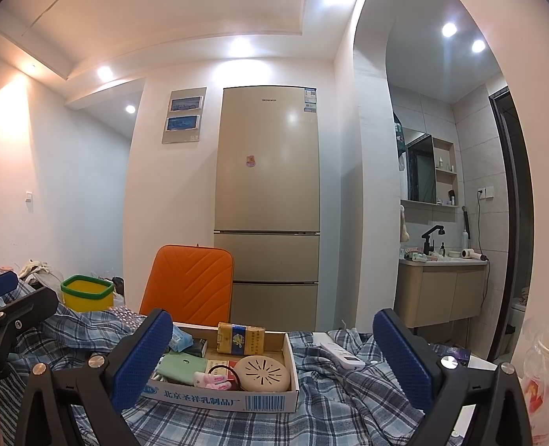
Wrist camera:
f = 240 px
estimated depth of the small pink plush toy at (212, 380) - 26 centimetres
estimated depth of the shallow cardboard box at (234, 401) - 23 centimetres
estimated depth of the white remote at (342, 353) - 36 centimetres
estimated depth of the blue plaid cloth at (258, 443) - 18 centimetres
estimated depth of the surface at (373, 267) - 122 centimetres
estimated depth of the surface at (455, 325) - 155 centimetres
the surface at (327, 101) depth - 172 centimetres
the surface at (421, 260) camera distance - 119 centimetres
